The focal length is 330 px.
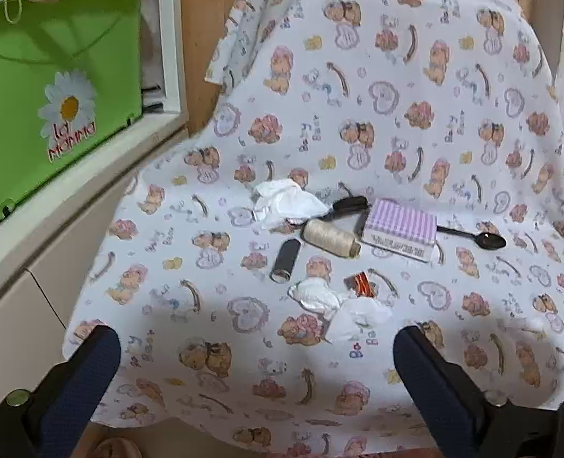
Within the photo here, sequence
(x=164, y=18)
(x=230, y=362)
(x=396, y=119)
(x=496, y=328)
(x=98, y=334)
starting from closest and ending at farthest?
1. (x=98, y=334)
2. (x=230, y=362)
3. (x=496, y=328)
4. (x=396, y=119)
5. (x=164, y=18)

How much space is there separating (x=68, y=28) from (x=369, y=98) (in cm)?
37.0

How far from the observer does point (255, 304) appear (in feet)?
0.83

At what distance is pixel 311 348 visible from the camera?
0.735 feet

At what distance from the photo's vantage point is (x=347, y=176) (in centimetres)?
35.4

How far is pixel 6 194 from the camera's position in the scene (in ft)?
0.92

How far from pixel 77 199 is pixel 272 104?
26.4 centimetres

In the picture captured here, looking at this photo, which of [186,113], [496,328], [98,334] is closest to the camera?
[98,334]

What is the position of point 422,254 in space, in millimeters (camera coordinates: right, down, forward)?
(137, 25, 298)

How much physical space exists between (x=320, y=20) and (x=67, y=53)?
1.009 feet

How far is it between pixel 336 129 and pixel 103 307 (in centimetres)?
28.4

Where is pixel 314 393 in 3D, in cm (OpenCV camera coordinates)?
(2.4, 11.1, 20.1)

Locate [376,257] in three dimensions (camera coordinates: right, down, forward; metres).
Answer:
(0.093, 0.027, 0.308)

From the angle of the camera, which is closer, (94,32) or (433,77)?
(433,77)

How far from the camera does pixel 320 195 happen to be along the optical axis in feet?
1.20

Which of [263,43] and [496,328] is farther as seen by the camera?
[263,43]

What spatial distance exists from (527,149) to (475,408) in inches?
15.26

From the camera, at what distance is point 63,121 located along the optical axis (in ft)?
1.12

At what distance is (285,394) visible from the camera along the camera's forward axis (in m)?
0.20

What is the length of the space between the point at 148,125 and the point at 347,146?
36.3 cm

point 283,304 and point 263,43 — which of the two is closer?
point 283,304

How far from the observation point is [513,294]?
268 millimetres

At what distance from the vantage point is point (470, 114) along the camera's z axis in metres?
0.30
